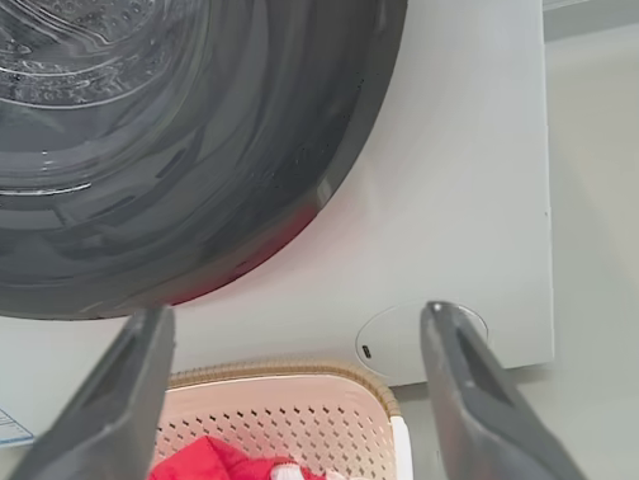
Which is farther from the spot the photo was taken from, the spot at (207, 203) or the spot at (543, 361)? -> The more distant is the spot at (543, 361).
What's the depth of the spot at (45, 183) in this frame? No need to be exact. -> 43 cm or so.
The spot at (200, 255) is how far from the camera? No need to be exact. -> Maybe 43 cm.
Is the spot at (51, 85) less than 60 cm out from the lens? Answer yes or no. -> Yes.
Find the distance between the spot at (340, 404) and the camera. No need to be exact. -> The depth is 47 cm.
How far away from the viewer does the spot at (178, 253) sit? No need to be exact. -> Its depth is about 43 cm.
